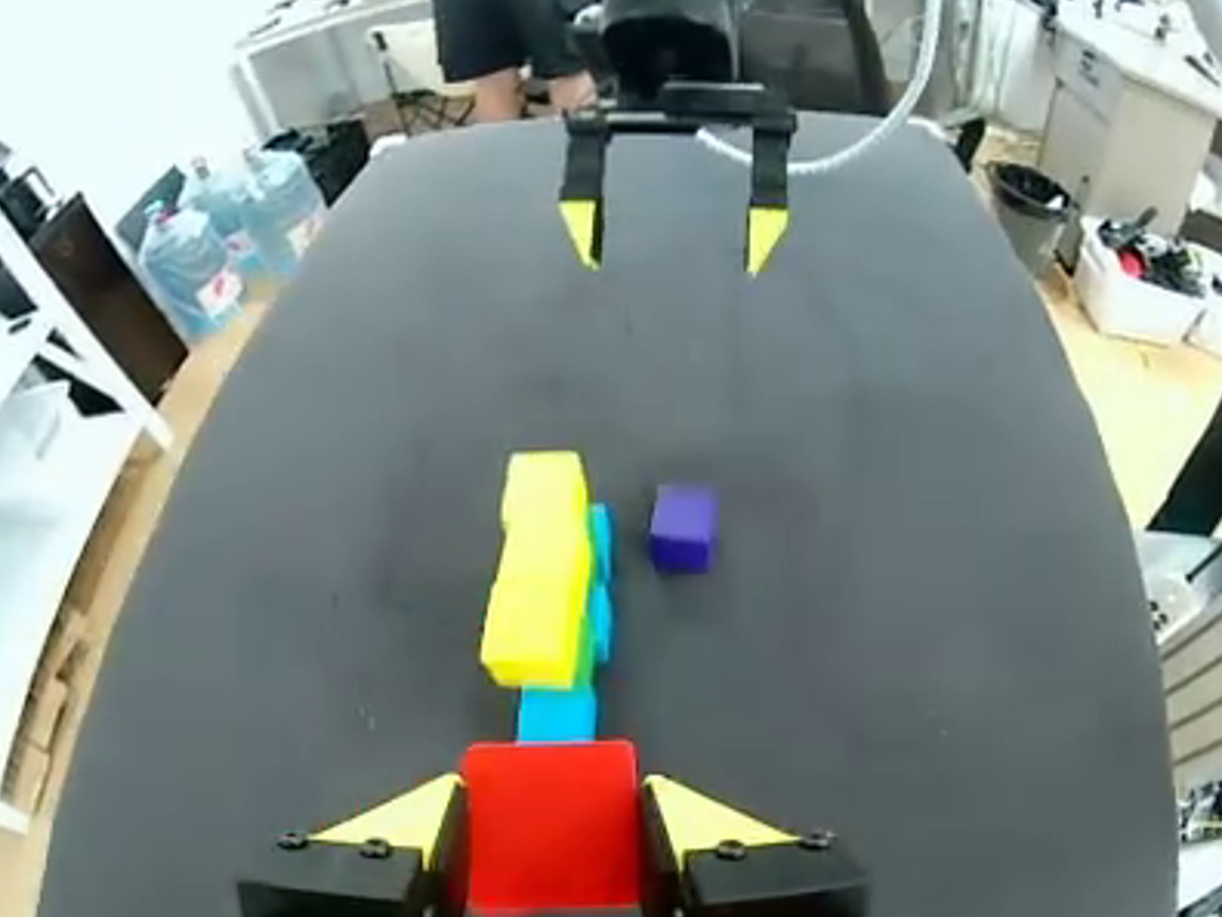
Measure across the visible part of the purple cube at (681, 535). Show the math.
Real span ≈ 4.3 cm
Edge pixels: (681, 486), (681, 569)
Span in the image = 569 − 486 = 83 px
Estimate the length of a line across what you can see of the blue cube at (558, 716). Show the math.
Real span ≈ 3.4 cm
Edge pixels: (519, 716), (597, 716)
Span in the image = 597 − 519 = 78 px
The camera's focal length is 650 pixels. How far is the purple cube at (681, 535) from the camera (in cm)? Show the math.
Distance from the camera = focal length × real span ÷ span in the image = 650 × 4.3 ÷ 83 = 33.7 cm
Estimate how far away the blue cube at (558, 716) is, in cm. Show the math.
Distance from the camera = focal length × real span ÷ span in the image = 650 × 3.4 ÷ 78 = 28.3 cm
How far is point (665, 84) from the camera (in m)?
0.30
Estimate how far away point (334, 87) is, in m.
2.50
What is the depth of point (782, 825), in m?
0.26
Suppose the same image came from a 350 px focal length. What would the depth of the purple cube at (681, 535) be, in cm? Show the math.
Distance from the camera = focal length × real span ÷ span in the image = 350 × 4.3 ÷ 83 = 18.1 cm
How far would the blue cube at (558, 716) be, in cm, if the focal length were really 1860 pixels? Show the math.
Distance from the camera = focal length × real span ÷ span in the image = 1860 × 3.4 ÷ 78 = 81.1 cm
